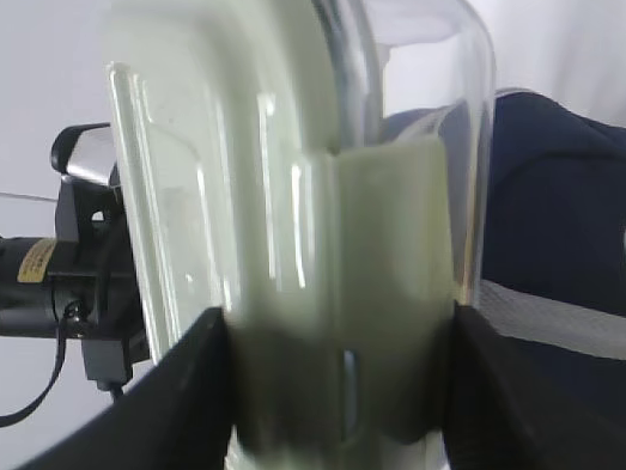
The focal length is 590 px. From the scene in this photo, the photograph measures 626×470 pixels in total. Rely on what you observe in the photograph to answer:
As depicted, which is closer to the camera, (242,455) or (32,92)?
(242,455)

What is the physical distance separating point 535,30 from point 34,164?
0.75 m

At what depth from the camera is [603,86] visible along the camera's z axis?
41.9 centimetres

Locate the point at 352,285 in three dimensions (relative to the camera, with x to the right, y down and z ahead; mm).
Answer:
(6, 7, 87)

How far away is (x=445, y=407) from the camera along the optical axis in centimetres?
10.7

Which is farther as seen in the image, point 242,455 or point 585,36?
point 585,36

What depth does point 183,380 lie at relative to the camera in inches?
3.50

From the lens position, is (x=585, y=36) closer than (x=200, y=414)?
No

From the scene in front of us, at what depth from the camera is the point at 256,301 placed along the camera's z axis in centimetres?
10.0

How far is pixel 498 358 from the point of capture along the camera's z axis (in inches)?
3.62

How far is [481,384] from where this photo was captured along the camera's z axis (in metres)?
0.09

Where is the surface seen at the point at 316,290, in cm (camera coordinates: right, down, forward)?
(0.1, 0.8, 8.8)

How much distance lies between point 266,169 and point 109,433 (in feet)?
0.14

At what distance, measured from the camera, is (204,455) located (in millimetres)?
89

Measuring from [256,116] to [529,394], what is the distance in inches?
2.28

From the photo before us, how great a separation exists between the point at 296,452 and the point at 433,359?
0.094 feet

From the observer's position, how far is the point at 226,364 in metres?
0.10

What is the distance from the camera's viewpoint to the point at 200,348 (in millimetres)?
97

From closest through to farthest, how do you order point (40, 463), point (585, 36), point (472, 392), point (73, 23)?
point (40, 463)
point (472, 392)
point (585, 36)
point (73, 23)

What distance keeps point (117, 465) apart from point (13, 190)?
0.98 metres

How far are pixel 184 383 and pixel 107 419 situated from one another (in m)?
0.01

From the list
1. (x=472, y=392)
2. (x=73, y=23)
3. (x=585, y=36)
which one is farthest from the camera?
(x=73, y=23)

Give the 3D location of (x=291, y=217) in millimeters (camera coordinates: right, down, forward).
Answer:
(-3, -3, 89)
